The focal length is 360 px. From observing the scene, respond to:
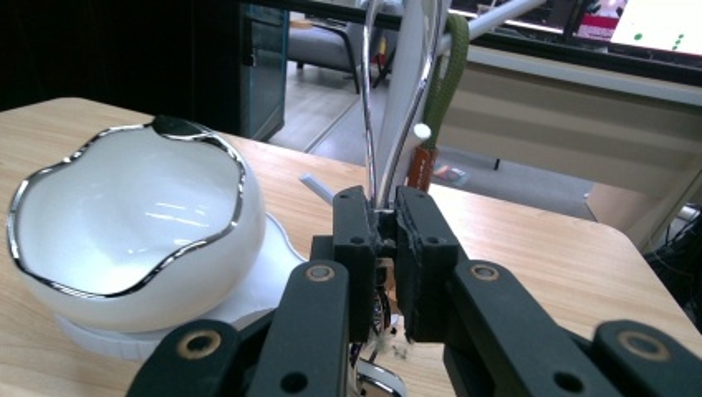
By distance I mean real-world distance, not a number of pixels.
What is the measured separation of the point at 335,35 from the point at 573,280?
3185 mm

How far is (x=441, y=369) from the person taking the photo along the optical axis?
23.8 cm

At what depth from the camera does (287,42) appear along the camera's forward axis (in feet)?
6.341

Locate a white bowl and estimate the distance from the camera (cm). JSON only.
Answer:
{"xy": [125, 224], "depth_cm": 25.9}

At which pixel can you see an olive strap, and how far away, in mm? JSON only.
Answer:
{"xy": [447, 75], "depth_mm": 170}

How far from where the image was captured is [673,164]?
4.543 ft

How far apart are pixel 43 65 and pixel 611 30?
2.111m

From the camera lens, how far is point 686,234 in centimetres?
113.6

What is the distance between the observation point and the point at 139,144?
0.242 meters

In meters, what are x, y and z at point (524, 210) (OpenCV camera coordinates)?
(0.216, 0.016, 0.445)

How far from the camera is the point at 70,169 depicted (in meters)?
0.225

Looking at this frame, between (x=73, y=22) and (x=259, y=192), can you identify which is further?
(x=73, y=22)

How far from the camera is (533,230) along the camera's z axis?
408 mm

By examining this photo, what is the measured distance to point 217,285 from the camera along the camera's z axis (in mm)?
196

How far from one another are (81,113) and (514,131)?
1443 mm

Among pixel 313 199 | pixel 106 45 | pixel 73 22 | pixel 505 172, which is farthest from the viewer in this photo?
pixel 505 172

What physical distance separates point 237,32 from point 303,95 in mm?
1719

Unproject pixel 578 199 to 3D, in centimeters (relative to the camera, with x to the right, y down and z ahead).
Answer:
(134.3, 0.7, 210.3)

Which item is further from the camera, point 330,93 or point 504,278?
point 330,93

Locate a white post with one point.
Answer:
[414, 81]
